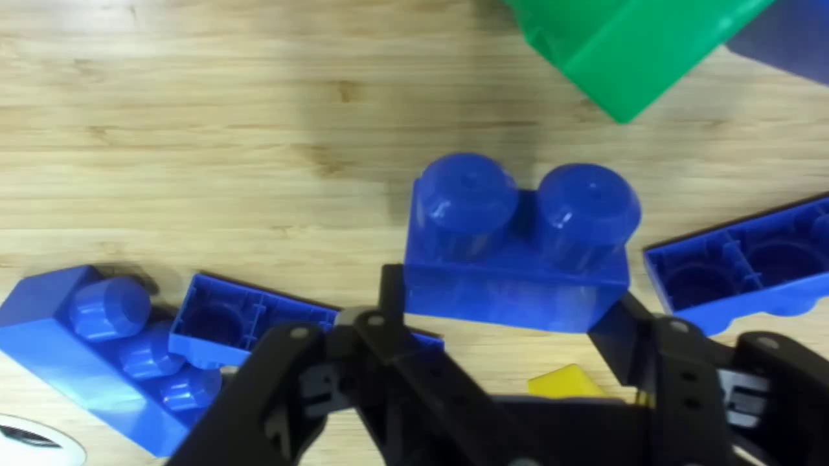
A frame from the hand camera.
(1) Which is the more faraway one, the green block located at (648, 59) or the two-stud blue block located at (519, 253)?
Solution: My answer is the two-stud blue block.
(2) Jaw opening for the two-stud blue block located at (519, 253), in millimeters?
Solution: My estimate is 43 mm.
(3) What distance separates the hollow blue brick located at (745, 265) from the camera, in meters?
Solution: About 0.188 m.
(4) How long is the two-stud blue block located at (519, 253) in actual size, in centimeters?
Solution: It's 6.3 cm long.
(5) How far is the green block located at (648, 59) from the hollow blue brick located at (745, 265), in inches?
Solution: Close to 5.5 in.
